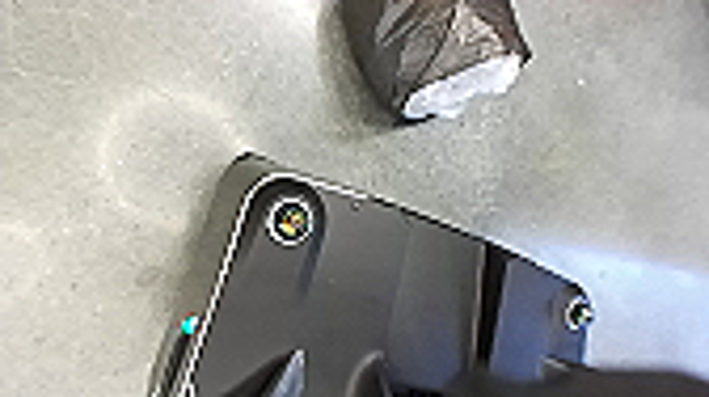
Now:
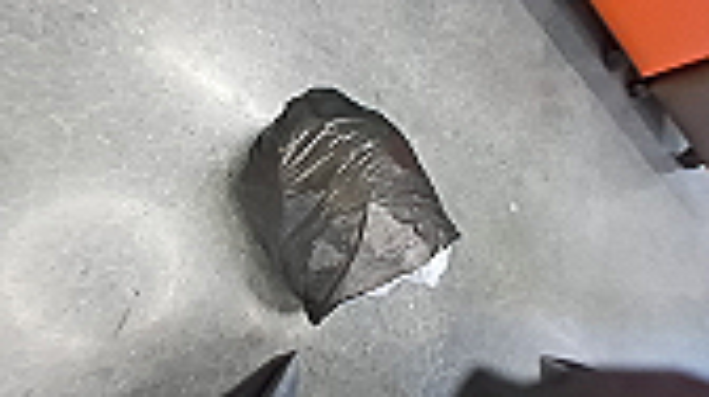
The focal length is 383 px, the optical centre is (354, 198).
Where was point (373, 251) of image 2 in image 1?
[458, 40]
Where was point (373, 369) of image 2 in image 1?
[432, 189]
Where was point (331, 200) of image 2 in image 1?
out of view
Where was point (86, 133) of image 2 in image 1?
out of view
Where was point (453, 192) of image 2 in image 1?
hidden
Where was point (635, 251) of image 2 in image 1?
[699, 154]
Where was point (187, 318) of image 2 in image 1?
[295, 107]
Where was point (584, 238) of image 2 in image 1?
[648, 128]
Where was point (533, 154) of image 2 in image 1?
[611, 33]
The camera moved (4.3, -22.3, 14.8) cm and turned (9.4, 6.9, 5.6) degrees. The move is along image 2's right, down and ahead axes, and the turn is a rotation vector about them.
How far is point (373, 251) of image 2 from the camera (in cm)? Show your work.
Match in image 1: (458, 40)
Lens distortion: small
With the camera's turn undone = (458, 40) rotated by (-9.4, -6.9, -5.6) degrees = (394, 106)
Disparity in y = 106 − 251 = -145 px
Pixels from centre = 106 − 198 = -92 px
Depth = (focal length × move down − pixels from centre × move ahead) ÷ disparity = (383 × (-22.3) − (-92) × 14.8) ÷ (-145) = (-8540.9 − (-1361.6)) ÷ (-145) = -7179.3 ÷ (-145) = 49.5 cm
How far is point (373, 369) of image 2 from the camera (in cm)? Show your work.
Match in image 1: (432, 189)
Lens distortion: small
With the camera's turn undone = (432, 189) rotated by (-9.4, -6.9, -5.6) degrees = (387, 246)
Disparity in y = 246 − 369 = -123 px
Pixels from centre = 246 − 198 = 48 px
Depth = (focal length × move down − pixels from centre × move ahead) ÷ disparity = (383 × (-22.3) − 48 × 14.8) ÷ (-123) = (-8540.9 − 710.4) ÷ (-123) = -9251.3 ÷ (-123) = 75.2 cm
